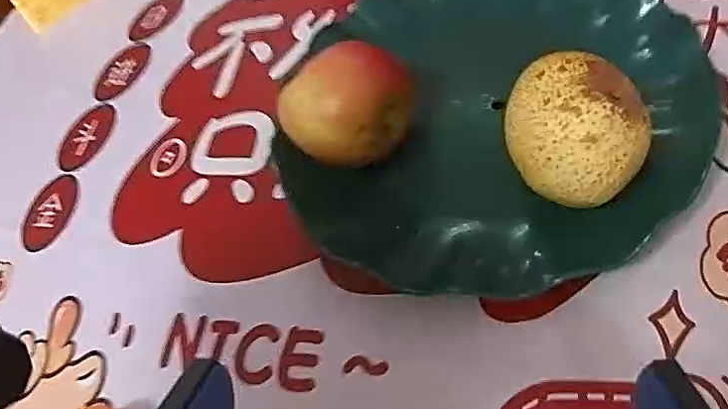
To crop this photo so the speckled yellow pear stays in but the red-yellow apple is cut off, which side should I trim from, left or right?
a: left
b: right
Answer:
a
Which side of the speckled yellow pear would you tap to send it away from the middle of the picture, left or right?
a: left
b: right
Answer:
a
